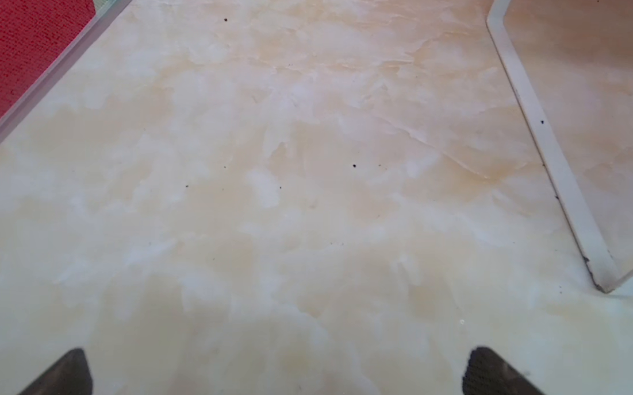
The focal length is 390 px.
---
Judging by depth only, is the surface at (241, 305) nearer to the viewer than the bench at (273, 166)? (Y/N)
Y
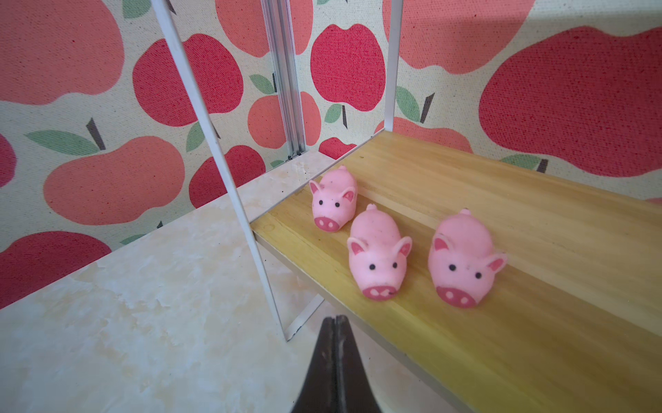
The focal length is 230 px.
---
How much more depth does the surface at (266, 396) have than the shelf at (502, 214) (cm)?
6.0 centimeters
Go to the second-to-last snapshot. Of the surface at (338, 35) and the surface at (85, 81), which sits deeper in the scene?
The surface at (338, 35)
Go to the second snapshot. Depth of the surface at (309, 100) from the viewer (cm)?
55.2 centimeters
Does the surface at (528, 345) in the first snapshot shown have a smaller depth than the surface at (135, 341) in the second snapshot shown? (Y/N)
Y
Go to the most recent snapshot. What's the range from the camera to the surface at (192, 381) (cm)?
24.0 centimeters
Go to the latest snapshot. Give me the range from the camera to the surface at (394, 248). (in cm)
11.9 centimeters
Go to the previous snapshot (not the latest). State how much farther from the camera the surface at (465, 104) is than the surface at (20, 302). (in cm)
8.8 centimeters
